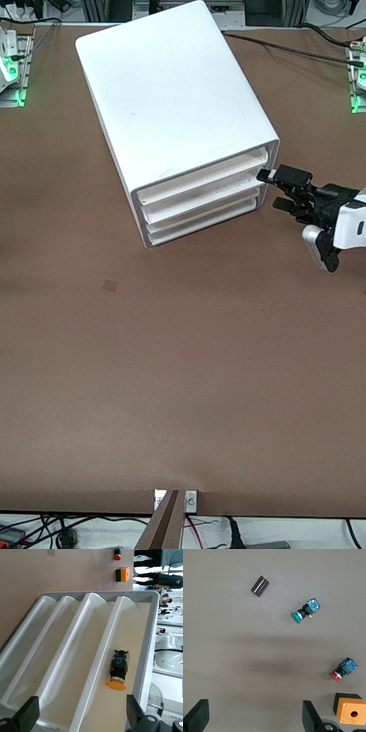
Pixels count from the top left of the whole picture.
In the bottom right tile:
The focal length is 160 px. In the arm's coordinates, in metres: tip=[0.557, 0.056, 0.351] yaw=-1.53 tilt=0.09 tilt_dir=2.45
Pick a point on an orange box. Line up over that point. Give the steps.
Orange box: pixel (352, 708)
Where the gripper would land: (269, 644)
Gap right in the picture ≈ 0.249 m
Gap up in the picture ≈ -0.187 m
Picture right, in the arm's axes = (cos(yaw), sin(yaw)) = (cos(-1.53), sin(-1.53)) = (0.041, -0.999)
Picture up, in the arm's axes = (-sin(yaw), cos(yaw)) = (0.999, 0.041)
Move = gap right × picture right + gap up × picture up = 0.249 × (0.041, -0.999) + (-0.187) × (0.999, 0.041) = (-0.177, -0.256) m
Goal = tip + move = (0.557, 0.056) + (-0.177, -0.256) = (0.380, -0.200) m
Length of the move = √((-0.177)² + (-0.256)²) = 0.311 m
Lined up to begin with (within 0.02 m)? 0.311 ≥ 0.02, so no
